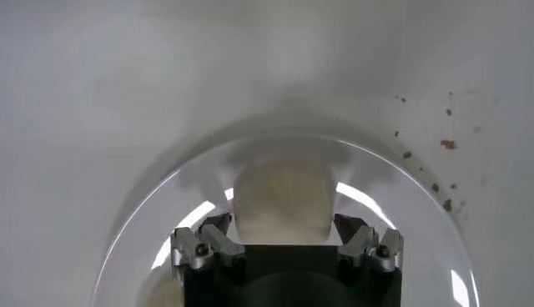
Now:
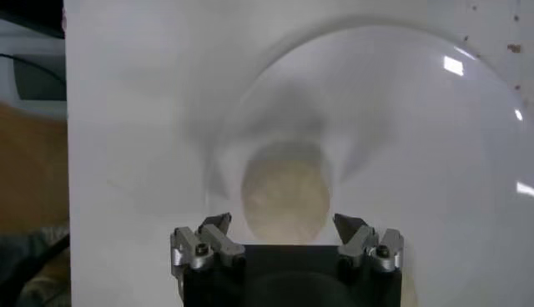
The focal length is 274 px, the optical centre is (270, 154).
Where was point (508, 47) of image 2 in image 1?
[441, 142]
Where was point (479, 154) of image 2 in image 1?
[410, 263]
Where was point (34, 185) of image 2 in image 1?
out of view
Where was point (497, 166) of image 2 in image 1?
[430, 276]
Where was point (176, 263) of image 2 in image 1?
on the gripper
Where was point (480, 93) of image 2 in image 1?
[407, 199]
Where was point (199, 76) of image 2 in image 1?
[98, 173]
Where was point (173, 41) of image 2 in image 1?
[68, 134]
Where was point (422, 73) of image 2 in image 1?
[344, 177]
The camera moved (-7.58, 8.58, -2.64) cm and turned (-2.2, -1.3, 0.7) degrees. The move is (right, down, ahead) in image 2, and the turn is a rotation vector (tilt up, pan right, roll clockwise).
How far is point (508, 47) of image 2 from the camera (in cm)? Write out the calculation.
In image 1: (441, 142)
Lens distortion: small
With the camera's turn undone = (441, 142) rotated by (2.2, 1.3, -0.7) degrees = (450, 129)
Shift in y = 129 - 47 = 82 px
Pixels from centre = 129 - 154 = -25 px
Depth = (focal length * move down - pixels from centre * move ahead) / shift = (274 * 8.58 - (-25) * (-2.64)) / 82 = (2350.92 - 66) / 82 = 2284.92 / 82 = 27.9 cm
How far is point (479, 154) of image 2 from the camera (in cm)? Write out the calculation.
In image 1: (410, 263)
Lens distortion: small
With the camera's turn undone = (410, 263) rotated by (2.2, 1.3, -0.7) degrees = (417, 250)
Shift in y = 250 - 154 = 96 px
Pixels from centre = 250 - 154 = 96 px
Depth = (focal length * move down - pixels from centre * move ahead) / shift = (274 * 8.58 - 96 * (-2.64)) / 96 = (2350.92 - (-253.44)) / 96 = 2604.36 / 96 = 27.1 cm
